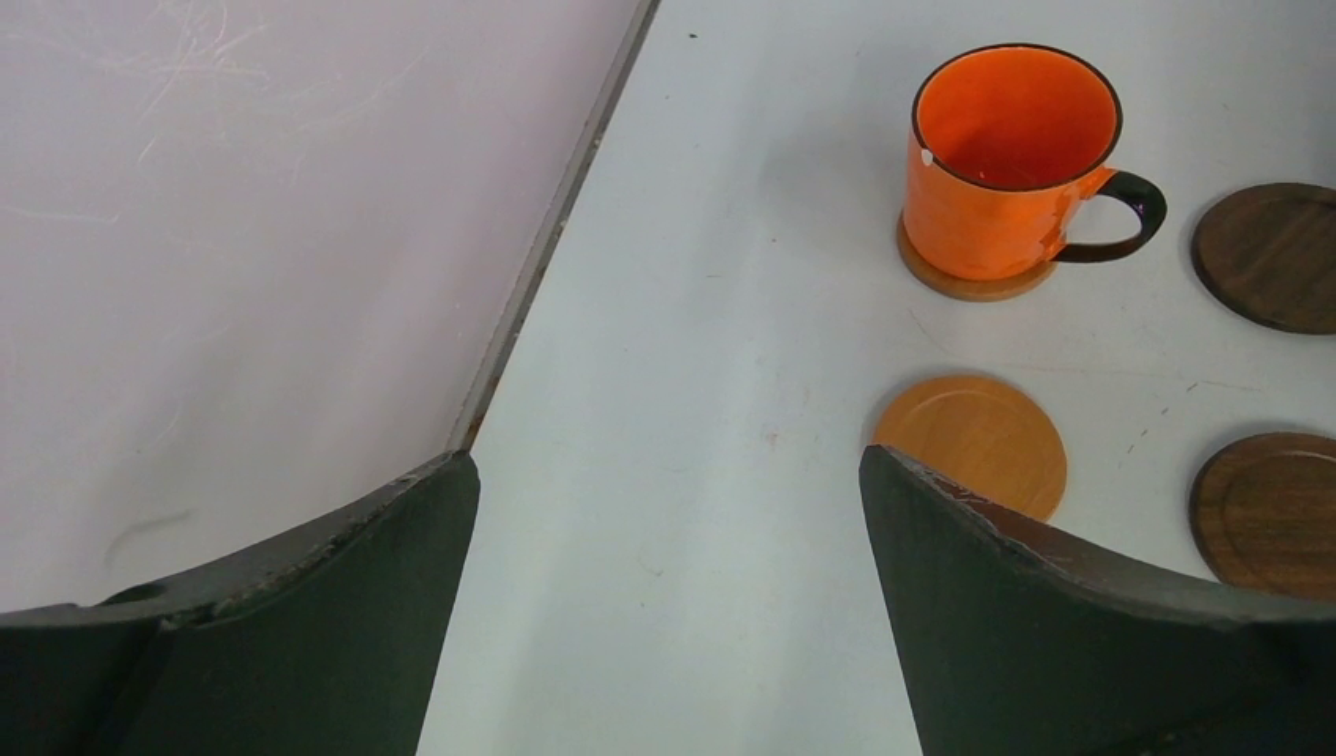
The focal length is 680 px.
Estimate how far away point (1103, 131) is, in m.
0.303
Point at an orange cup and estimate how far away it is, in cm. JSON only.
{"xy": [1018, 111], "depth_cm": 34.3}
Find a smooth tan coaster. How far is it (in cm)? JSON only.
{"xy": [961, 421], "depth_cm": 34.1}
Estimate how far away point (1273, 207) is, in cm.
35.3
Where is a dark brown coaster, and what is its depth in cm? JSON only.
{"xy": [1264, 240], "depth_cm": 34.7}
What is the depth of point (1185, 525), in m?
0.303
